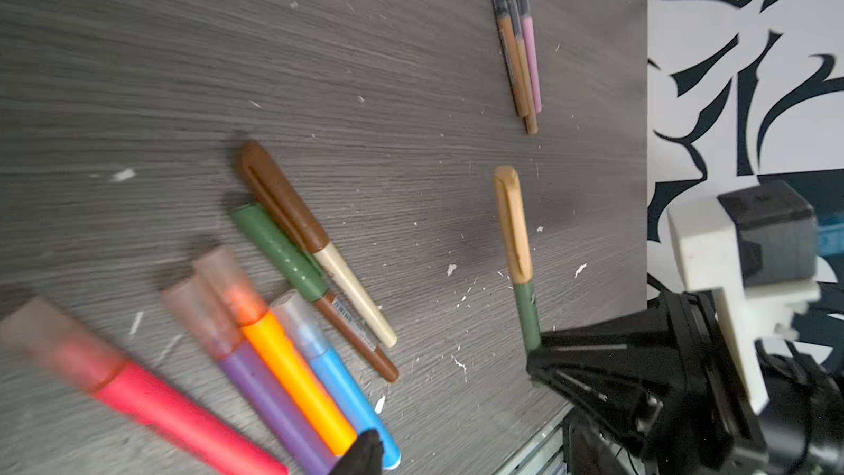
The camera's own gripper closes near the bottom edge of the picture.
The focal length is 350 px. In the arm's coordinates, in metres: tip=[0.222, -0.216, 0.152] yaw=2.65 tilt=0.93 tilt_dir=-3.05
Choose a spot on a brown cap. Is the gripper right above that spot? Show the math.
Brown cap: at (266, 177)
Spot straight below the gripper: (280, 354)
Error right in the picture ≈ -0.006 m
Error up in the picture ≈ 0.082 m
Picture right, in the arm's axes = (cos(yaw), sin(yaw)) = (cos(2.65), sin(2.65)) = (-0.882, 0.472)
Picture up, in the arm's axes = (-sin(yaw), cos(yaw)) = (-0.472, -0.882)
Move = error right × picture right + error up × picture up = -0.006 × (-0.882, 0.472) + 0.082 × (-0.472, -0.882) = (-0.033, -0.075) m
Target = tip + move = (0.222, -0.216) + (-0.033, -0.075) = (0.189, -0.291) m
Distance to move = √((-0.033)² + (-0.075)²) = 0.082 m
Lined up (within 0.02 m)? 0.082 ≥ 0.02, so no
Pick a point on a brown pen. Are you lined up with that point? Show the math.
Brown pen: at (505, 28)
Spot straight below the gripper: (280, 354)
Error right in the picture ≈ 0.188 m
Error up in the picture ≈ 0.231 m
Picture right, in the arm's axes = (cos(yaw), sin(yaw)) = (cos(2.65), sin(2.65)) = (-0.882, 0.472)
Picture up, in the arm's axes = (-sin(yaw), cos(yaw)) = (-0.472, -0.882)
Move = error right × picture right + error up × picture up = 0.188 × (-0.882, 0.472) + 0.231 × (-0.472, -0.882) = (-0.275, -0.115) m
Target = tip + move = (0.222, -0.216) + (-0.275, -0.115) = (-0.053, -0.331) m
Distance to move = √((-0.275)² + (-0.115)²) = 0.298 m
Lined up (within 0.02 m)? 0.298 ≥ 0.02, so no
